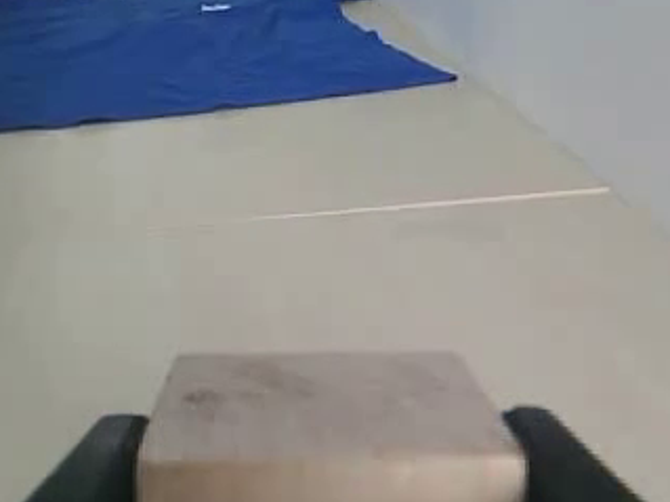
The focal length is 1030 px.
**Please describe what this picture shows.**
A blue cloth lies on a pale, flat surface beside a light-coloured vertical surface, with a blurry greyish-tan block-like object flanked by dark parts in the foreground.

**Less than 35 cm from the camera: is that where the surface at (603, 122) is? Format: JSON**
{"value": false}

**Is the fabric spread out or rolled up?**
The fabric is spread out.

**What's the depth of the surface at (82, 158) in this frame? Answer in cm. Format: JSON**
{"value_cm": 91.1}

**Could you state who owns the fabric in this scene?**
The photo does not show who owns the fabric, so I cannot tell.

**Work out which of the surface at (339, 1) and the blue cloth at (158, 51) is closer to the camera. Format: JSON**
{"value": "blue cloth at (158, 51)"}

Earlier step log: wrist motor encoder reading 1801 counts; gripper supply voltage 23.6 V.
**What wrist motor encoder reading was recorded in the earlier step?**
The recorded wrist motor encoder reading was 1801 counts.

